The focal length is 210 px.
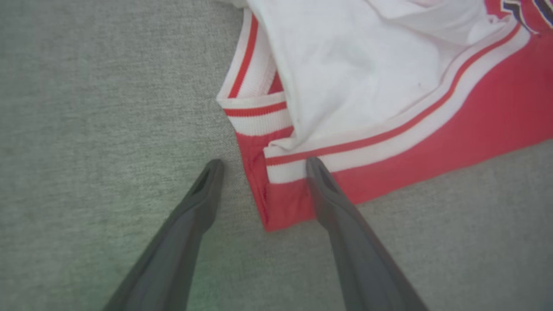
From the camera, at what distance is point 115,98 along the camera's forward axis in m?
0.10

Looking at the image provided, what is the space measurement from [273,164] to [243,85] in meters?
0.04

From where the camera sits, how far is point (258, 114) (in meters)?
0.10

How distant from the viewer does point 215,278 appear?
0.09 m

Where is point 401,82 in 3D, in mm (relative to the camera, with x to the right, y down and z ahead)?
(64, -34, 109)

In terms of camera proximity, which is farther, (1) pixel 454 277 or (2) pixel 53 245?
(1) pixel 454 277

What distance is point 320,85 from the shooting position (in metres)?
0.10

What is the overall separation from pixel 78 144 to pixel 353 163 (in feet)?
0.42

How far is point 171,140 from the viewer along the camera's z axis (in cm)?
9.6

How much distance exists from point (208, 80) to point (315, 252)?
0.10 metres

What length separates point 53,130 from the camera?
90 mm

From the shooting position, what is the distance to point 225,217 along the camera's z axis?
0.10m

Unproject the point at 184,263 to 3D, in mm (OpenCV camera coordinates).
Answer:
(-28, 36, 63)

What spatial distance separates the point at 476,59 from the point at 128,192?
19.3cm

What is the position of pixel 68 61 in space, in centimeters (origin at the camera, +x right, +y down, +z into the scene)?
(-10.0, -4.1, 9.6)

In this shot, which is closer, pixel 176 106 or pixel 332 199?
pixel 332 199

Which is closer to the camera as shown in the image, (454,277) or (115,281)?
(115,281)

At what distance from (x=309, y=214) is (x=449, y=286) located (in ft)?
0.30

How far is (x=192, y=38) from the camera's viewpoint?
4.15 inches

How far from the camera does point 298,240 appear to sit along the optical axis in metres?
0.10

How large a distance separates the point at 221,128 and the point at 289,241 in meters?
0.06
